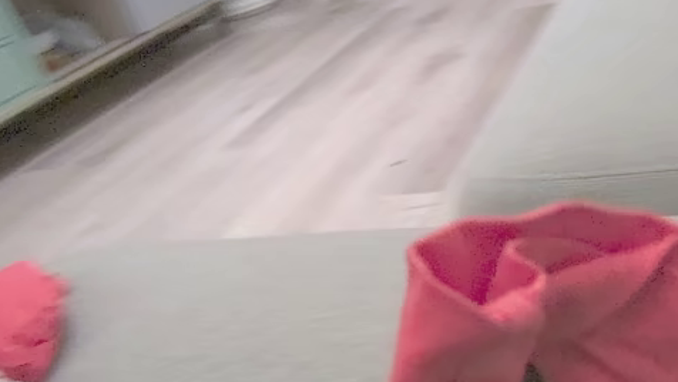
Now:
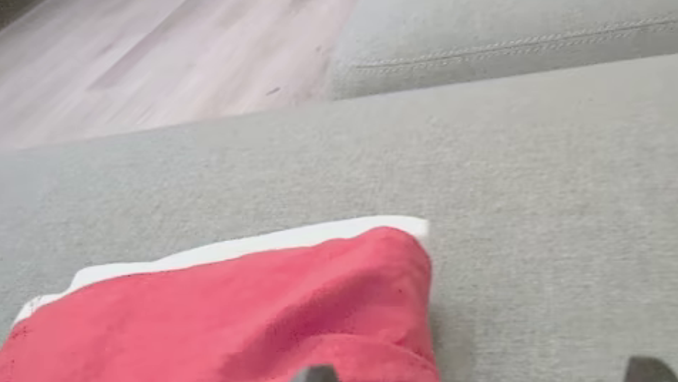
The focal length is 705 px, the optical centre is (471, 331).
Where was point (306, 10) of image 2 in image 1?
[435, 82]
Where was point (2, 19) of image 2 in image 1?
[153, 72]
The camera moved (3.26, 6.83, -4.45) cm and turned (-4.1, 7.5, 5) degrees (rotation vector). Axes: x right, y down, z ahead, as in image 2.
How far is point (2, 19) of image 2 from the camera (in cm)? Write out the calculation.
In image 1: (153, 72)
Lens distortion: too large to triangulate
Depth by eye ≈ 255.6 cm
